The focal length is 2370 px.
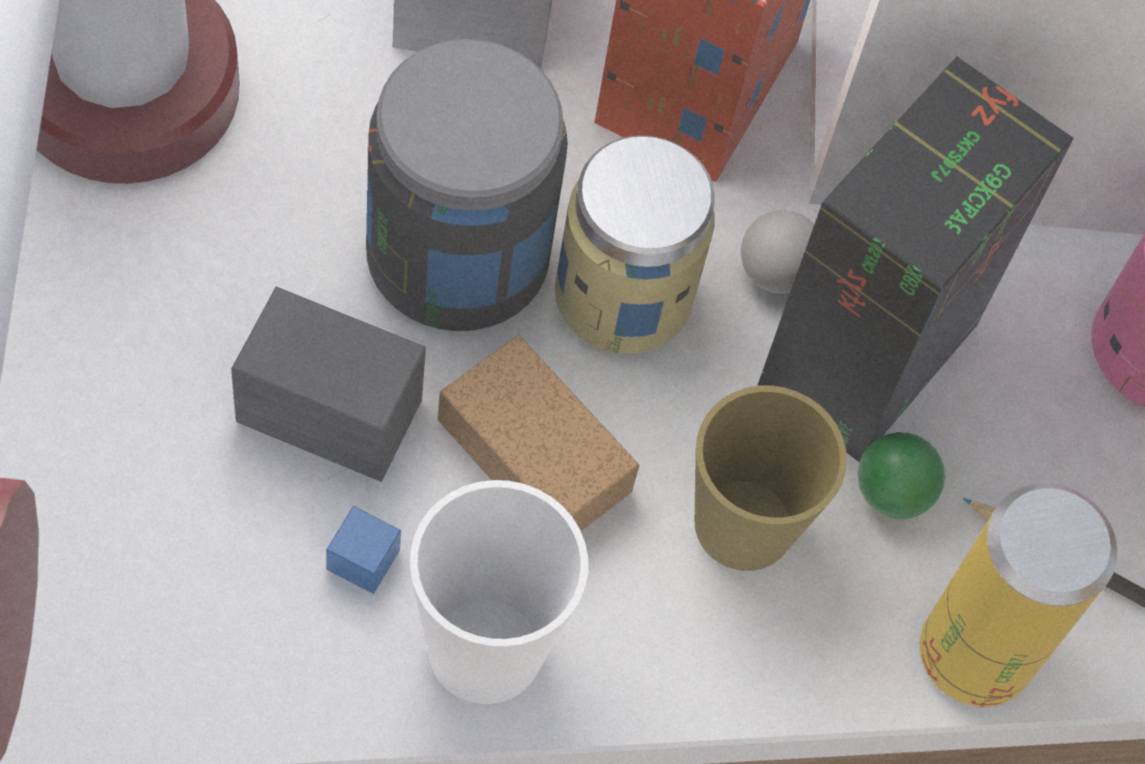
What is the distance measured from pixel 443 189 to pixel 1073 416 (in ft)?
1.087

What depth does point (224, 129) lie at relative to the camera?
114.7cm

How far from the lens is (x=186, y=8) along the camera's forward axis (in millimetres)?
1143

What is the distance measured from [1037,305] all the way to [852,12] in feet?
0.591

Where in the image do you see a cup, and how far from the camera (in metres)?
(763, 474), 1.084 metres

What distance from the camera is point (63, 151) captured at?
1.117 m

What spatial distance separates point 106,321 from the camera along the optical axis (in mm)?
1103

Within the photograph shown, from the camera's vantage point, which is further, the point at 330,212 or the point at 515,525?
the point at 330,212

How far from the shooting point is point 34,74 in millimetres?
727

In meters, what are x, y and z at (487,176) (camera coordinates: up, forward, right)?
(0.088, 1.011, -0.036)

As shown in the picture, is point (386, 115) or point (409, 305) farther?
point (409, 305)

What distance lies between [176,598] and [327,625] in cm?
6.8

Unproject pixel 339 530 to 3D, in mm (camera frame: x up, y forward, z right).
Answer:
(-65, 1040, -102)

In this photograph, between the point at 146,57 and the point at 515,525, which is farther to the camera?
the point at 146,57

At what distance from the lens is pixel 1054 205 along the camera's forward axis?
115.4cm

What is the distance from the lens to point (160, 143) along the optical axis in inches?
43.74

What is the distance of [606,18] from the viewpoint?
1204 mm

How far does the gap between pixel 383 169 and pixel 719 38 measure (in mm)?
166
